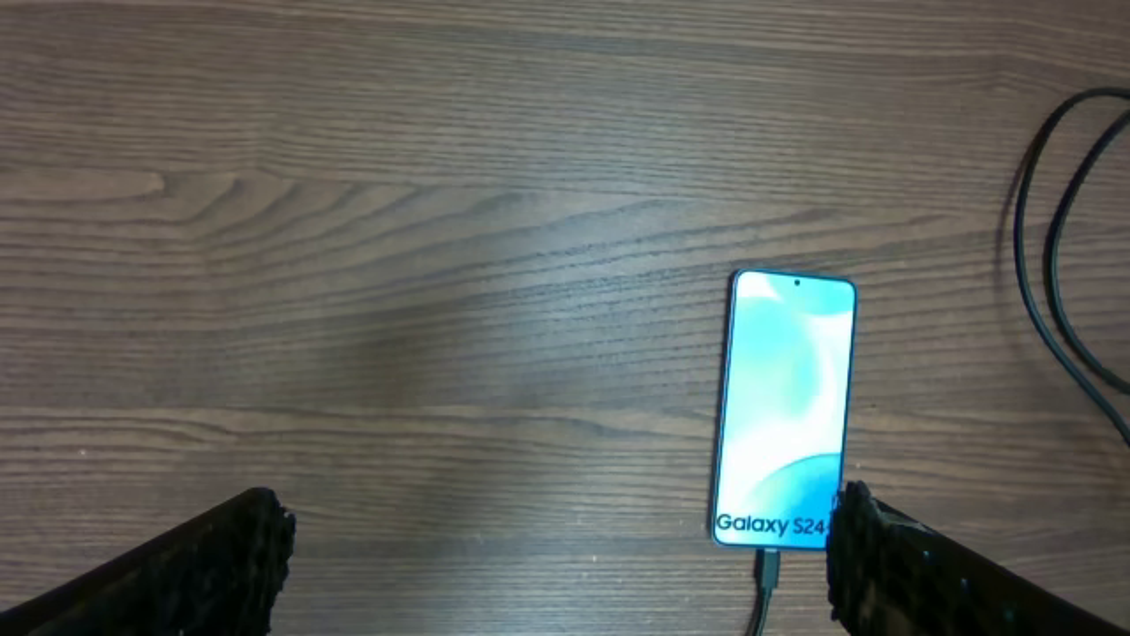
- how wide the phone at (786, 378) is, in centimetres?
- It measures about 7.5 centimetres.
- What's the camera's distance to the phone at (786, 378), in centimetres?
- It's roughly 33.0 centimetres from the lens.
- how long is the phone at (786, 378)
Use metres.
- It comes to about 0.157 metres.
